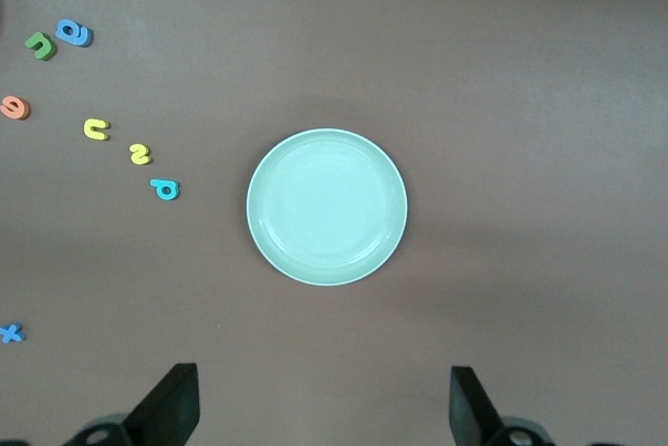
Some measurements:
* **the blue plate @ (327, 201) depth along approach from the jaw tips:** 15.4 in
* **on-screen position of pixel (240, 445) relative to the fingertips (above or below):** Below
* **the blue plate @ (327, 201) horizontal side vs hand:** Left
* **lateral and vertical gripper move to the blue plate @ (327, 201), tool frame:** Left by 0.9 in; up by 1.5 in
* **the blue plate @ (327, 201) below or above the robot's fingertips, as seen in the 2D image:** Above
